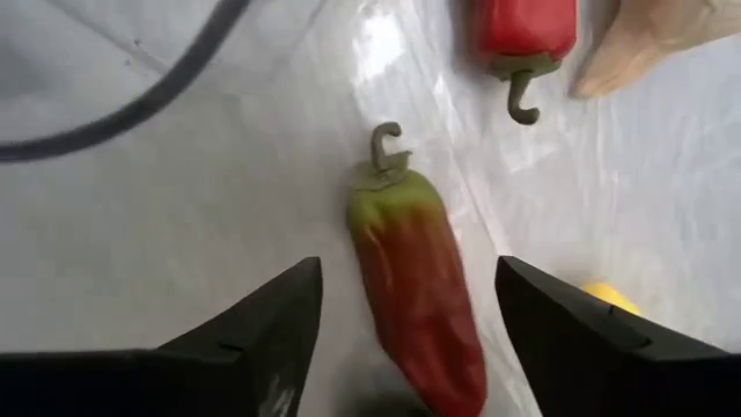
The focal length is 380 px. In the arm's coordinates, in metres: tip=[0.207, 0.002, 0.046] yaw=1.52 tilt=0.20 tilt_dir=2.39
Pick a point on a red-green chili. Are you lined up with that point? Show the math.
Red-green chili: at (415, 290)
Where the gripper would land: (388, 241)
Error right in the image ≈ 0.010 m
Error up in the image ≈ -0.020 m
Image right, in the arm's axes = (cos(yaw), sin(yaw)) = (cos(1.52), sin(1.52)) = (0.051, 0.999)
Image up, in the arm's axes = (-sin(yaw), cos(yaw)) = (-0.999, 0.051)
Move = error right × image right + error up × image up = 0.010 × (0.051, 0.999) + (-0.020) × (-0.999, 0.051) = (0.020, 0.009) m
New position = tip + move = (0.207, 0.002) + (0.020, 0.009) = (0.227, 0.011) m
Length of the move = √(0.020² + 0.009²) = 0.022 m
Lined up (within 0.02 m)? 0.022 ≥ 0.02, so no
